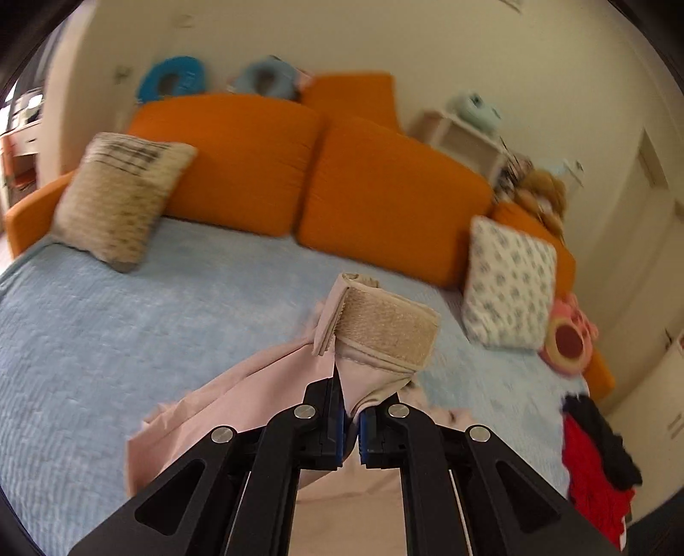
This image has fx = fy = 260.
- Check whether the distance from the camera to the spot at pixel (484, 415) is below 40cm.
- no
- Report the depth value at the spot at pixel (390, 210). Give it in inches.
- 30.5in
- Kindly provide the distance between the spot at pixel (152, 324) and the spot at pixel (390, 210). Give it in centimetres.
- 70.6cm
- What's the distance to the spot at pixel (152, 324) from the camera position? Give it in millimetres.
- 422mm
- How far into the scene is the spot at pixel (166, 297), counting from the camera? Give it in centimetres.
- 48.9cm
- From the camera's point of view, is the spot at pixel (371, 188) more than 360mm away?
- yes
